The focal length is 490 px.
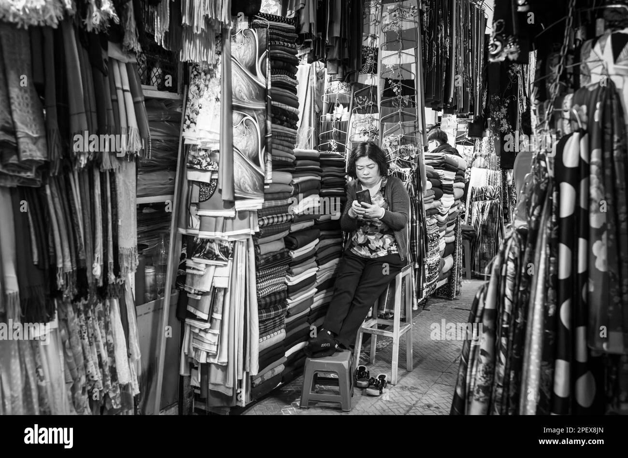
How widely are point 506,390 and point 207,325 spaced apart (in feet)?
5.43

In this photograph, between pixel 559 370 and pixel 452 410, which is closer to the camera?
pixel 559 370

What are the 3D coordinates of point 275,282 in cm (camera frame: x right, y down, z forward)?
(-25, 34, 316)

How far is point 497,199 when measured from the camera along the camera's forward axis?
6379 mm

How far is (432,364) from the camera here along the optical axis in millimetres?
3908

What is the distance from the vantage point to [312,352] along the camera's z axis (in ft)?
9.89

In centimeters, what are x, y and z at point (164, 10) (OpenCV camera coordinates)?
(-68, -99, 222)

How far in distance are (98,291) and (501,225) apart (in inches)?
217

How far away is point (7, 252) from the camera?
1.65 meters

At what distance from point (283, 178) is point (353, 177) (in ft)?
2.38

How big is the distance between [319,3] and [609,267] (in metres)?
2.94

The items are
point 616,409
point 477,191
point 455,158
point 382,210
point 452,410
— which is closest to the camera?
point 616,409

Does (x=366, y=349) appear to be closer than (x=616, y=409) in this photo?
No

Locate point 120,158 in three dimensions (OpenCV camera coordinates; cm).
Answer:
(-80, -29, 202)

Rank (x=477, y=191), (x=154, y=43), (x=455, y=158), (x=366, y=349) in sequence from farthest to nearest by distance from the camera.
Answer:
(x=477, y=191)
(x=455, y=158)
(x=366, y=349)
(x=154, y=43)

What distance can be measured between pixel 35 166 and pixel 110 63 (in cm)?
57

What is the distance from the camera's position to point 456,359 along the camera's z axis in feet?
13.1

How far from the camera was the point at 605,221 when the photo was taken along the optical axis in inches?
56.7

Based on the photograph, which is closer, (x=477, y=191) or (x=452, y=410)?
(x=452, y=410)

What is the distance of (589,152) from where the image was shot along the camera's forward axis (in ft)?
4.95

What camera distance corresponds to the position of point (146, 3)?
7.09ft

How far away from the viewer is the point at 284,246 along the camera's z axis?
3.28m
